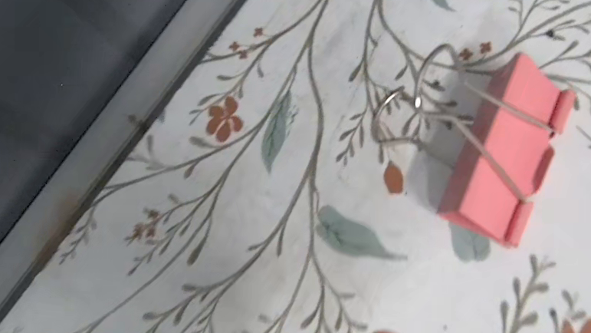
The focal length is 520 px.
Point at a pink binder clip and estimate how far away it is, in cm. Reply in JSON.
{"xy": [499, 170], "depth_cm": 15.5}
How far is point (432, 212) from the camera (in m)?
0.176
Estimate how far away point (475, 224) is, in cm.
15.6
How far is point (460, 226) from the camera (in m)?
0.172
